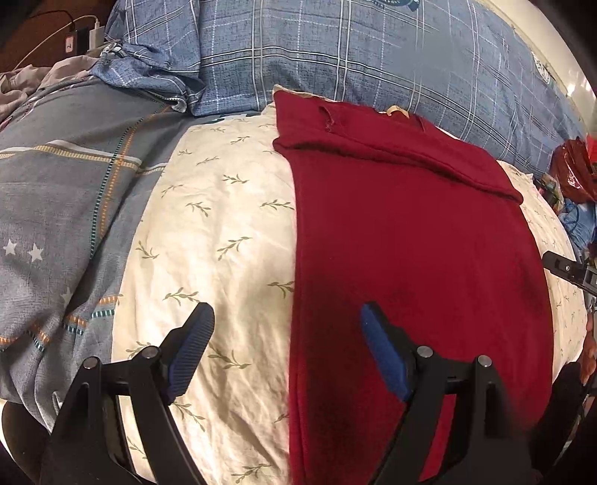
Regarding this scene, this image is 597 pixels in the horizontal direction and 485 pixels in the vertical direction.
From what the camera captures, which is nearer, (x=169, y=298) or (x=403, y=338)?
(x=403, y=338)

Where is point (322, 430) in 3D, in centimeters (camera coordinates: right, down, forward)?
(1.9, 9.9, 9.1)

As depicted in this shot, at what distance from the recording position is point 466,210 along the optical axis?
19.6 centimetres

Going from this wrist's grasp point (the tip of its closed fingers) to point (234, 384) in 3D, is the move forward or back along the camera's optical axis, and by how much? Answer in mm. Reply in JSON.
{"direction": "back", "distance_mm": 21}

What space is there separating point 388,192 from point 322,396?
17.6 centimetres

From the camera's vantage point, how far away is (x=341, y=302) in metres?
0.134

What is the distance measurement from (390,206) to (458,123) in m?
0.390

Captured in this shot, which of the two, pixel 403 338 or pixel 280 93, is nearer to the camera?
pixel 403 338

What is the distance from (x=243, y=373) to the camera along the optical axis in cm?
11.3

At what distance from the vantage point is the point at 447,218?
18.3cm

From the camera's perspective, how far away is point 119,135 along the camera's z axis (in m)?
0.203

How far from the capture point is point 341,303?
13.3 cm

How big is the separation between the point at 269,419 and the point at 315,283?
8.8 centimetres

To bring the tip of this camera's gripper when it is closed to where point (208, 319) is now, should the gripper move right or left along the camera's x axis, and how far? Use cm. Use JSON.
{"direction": "left", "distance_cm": 3.8}

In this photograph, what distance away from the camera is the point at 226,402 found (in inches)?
4.09

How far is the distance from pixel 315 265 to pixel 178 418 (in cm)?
13.3

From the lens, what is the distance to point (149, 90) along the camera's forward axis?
247mm

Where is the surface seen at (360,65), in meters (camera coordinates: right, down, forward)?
(0.128, -0.307, 0.295)

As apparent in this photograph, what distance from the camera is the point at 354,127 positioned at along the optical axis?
9.27 inches

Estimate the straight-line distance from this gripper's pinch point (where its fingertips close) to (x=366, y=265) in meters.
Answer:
0.060

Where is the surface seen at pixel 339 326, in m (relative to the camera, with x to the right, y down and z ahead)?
(0.030, 0.048, 0.125)

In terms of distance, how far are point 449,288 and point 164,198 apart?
0.849 feet

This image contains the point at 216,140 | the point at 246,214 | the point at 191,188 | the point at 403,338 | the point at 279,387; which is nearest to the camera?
the point at 403,338

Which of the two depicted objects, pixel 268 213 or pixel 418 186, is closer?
pixel 268 213

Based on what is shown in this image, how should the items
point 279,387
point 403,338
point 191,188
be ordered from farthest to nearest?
point 191,188 > point 279,387 > point 403,338

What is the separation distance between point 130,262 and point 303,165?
0.175 metres

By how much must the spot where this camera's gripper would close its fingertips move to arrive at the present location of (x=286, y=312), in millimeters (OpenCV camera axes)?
(0, 6, 2)
